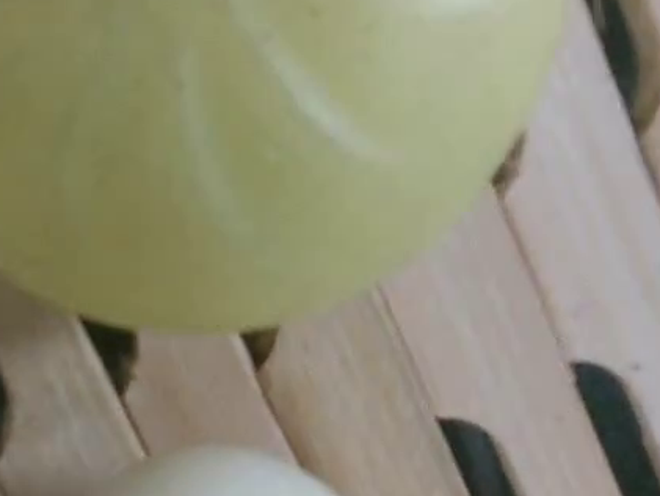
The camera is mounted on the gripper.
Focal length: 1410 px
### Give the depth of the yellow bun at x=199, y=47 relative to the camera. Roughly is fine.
10 cm

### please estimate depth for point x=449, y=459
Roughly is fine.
15 cm

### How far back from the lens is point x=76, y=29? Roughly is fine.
10 cm

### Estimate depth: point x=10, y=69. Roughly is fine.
10 cm

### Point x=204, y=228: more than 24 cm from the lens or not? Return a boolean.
False

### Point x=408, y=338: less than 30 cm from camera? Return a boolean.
True

